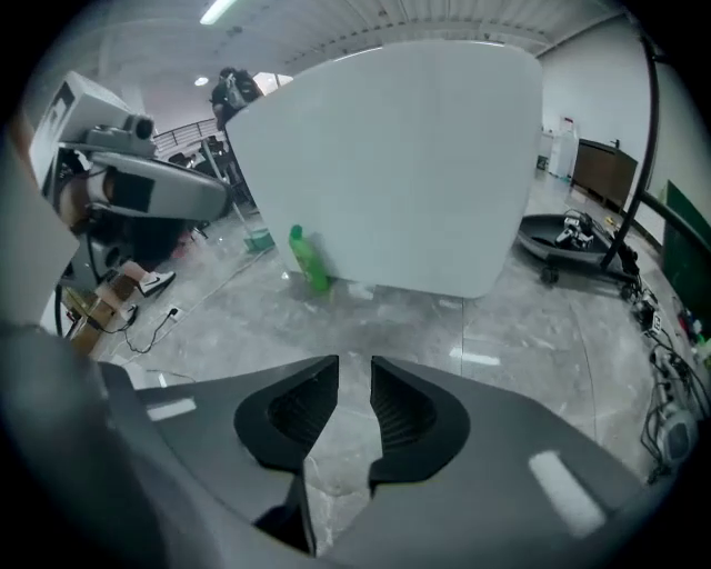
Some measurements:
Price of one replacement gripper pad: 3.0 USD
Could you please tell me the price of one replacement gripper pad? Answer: One replacement gripper pad costs 3.0 USD.
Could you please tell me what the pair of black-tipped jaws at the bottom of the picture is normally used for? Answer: They are normally used for gripping and holding objects.
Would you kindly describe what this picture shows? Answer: This fisheye view from a gripper shows a large white panel in an indoor space with a shiny grey floor, a green bottle near the panel's lower left, other robotic equipment on the left, and cables and a dark round tray-like object on the right.
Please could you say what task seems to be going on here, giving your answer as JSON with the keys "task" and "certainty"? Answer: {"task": "possibly reaching for an item with a gripper", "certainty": "low"}
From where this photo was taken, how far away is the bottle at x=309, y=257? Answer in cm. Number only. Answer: 47.2
